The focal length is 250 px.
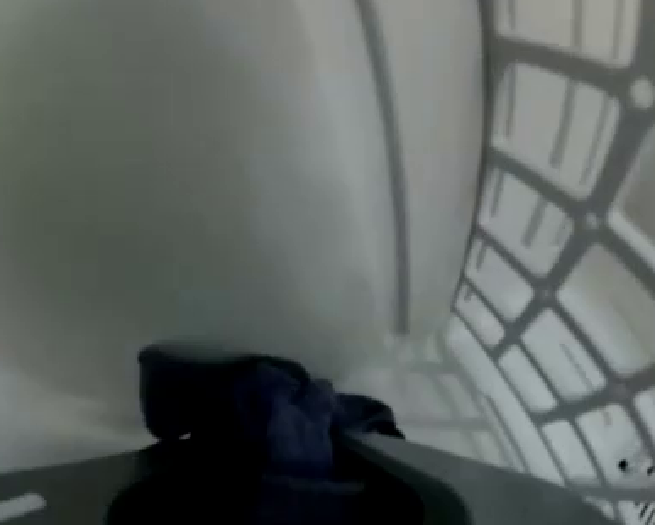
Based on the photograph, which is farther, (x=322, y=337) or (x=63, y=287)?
(x=322, y=337)

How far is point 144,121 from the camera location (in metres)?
0.040

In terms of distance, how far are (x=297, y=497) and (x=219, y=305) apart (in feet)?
0.238

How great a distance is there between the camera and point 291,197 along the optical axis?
64 mm

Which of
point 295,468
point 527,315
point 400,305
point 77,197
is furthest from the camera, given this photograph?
point 400,305

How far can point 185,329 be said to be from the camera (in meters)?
0.084

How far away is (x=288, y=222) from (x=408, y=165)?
0.121 ft

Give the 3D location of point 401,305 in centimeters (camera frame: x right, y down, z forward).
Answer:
(3.4, 1.9, 11.4)

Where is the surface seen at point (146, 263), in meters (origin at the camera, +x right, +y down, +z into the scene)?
(-0.046, -0.001, 0.056)

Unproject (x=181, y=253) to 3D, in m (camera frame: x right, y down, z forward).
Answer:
(-0.038, -0.003, 0.061)

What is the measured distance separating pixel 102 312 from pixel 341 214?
84 millimetres

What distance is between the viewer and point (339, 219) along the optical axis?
0.074m

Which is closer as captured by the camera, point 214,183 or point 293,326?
point 214,183

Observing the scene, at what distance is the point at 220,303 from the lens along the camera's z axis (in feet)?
0.289

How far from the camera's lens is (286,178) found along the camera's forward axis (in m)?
0.060

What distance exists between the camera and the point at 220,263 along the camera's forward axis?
0.217ft

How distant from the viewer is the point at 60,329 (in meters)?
0.050

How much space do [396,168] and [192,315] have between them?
0.280 feet

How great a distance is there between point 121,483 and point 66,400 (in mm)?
58

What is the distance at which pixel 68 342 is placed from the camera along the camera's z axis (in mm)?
53

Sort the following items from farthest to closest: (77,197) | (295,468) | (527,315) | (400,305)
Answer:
1. (400,305)
2. (527,315)
3. (295,468)
4. (77,197)

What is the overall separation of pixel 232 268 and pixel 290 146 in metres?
0.035

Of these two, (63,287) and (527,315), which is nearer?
(63,287)
